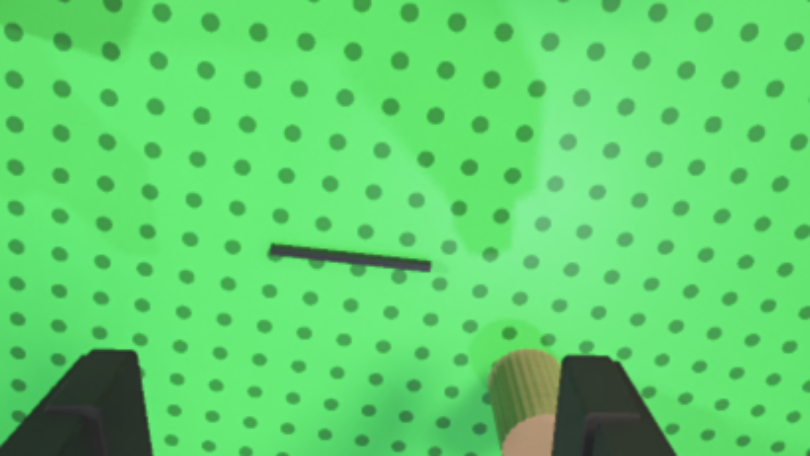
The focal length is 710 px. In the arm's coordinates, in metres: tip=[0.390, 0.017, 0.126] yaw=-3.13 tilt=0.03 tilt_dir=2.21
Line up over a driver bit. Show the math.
Driver bit: pixel (350, 257)
Where the gripper would land: (362, 276)
Gap right in the image ≈ -0.003 m
Gap up in the image ≈ 0.007 m
Image right, in the arm's axes = (cos(yaw), sin(yaw)) = (cos(-3.13), sin(-3.13)) = (-1.000, -0.012)
Image up, in the arm's axes = (-sin(yaw), cos(yaw)) = (0.012, -1.000)
Move = gap right × image right + gap up × image up = -0.003 × (-1.000, -0.012) + 0.007 × (0.012, -1.000) = (0.003, -0.007) m
Goal = tip + move = (0.390, 0.017) + (0.003, -0.007) = (0.393, 0.010) m
Distance to move = √(0.003² + (-0.007)²) = 0.008 m
Lined up before moving (within 0.02 m)? 0.008 < 0.02, so yes
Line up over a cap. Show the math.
Cap: pixel (526, 411)
Where the gripper would land: (362, 276)
Gap right in the image ≈ 0.042 m
Gap up in the image ≈ -0.023 m
Image right, in the arm's axes = (cos(yaw), sin(yaw)) = (cos(-3.13), sin(-3.13)) = (-1.000, -0.012)
Image up, in the arm's axes = (-sin(yaw), cos(yaw)) = (0.012, -1.000)
Move = gap right × image right + gap up × image up = 0.042 × (-1.000, -0.012) + (-0.023) × (0.012, -1.000) = (-0.042, 0.022) m
Goal = tip + move = (0.390, 0.017) + (-0.042, 0.022) = (0.348, 0.039) m
Distance to move = √((-0.042)² + 0.022²) = 0.047 m
Lined up before moving (within 0.02 m)? 0.047 ≥ 0.02, so no
